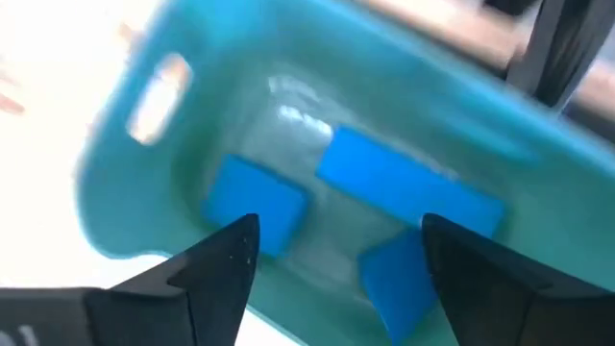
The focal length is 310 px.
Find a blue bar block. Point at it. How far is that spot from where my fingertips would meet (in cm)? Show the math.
Where the fingertips would meet: at (341, 228), depth ≈ 10.9 cm
Blue bar block: at (396, 280), depth ≈ 13.4 cm
Forward = object depth − fingertip depth = 13.4 − 10.9 = 2.5 cm
Right of the fingertips ≈ 2.6 cm
Down from the fingertips ≈ 2.7 cm
Straight-line distance = √(forward² + right² + down²) = √(2.5² + 2.6² + 2.7²) = 4.5 cm
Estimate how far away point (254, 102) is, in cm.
15.1
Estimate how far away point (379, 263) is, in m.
0.137
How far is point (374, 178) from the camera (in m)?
0.135
